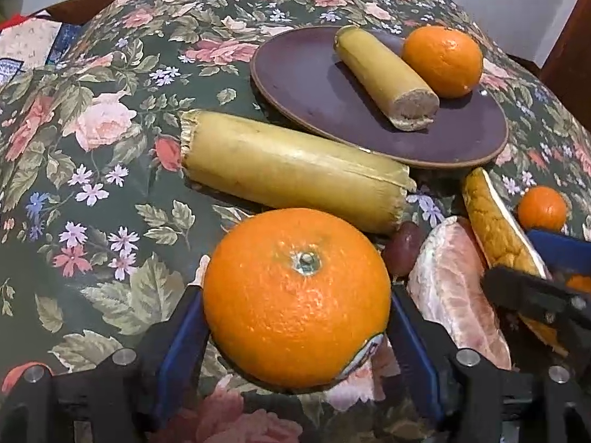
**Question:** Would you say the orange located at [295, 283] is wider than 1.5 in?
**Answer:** yes

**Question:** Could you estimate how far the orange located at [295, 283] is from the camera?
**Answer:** roughly 3.5 in

